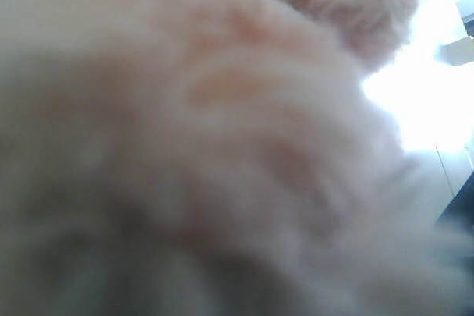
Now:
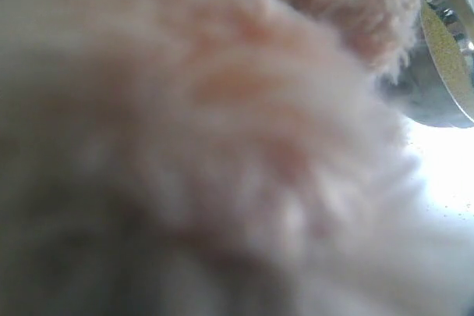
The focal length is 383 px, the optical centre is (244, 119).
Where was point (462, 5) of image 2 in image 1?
out of view
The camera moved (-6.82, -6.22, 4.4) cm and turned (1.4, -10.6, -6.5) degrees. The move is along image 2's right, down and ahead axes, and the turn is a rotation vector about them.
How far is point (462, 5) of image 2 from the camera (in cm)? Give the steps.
Same point in image 1: out of view, so can't triangulate
Depth by eye ~ 37.3 cm
